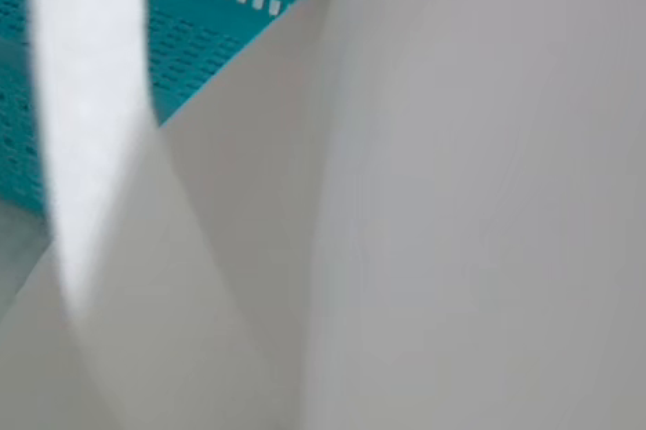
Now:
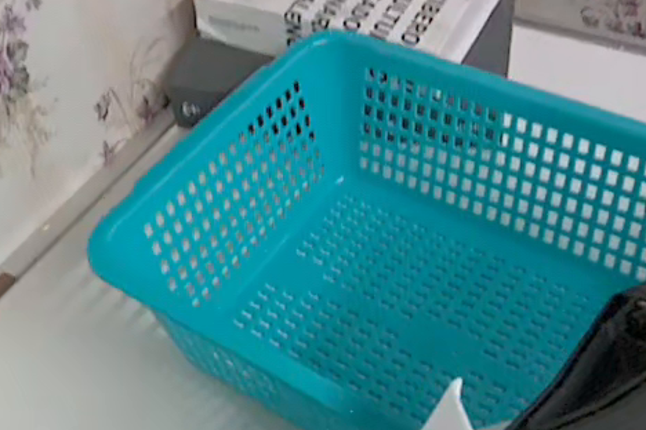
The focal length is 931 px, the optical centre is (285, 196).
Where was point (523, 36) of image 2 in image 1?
out of view
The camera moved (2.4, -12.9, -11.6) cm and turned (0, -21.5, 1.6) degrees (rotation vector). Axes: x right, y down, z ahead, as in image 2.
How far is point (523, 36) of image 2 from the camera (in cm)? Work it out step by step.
Same point in image 1: out of view, so can't triangulate
Depth ~ 82.6 cm
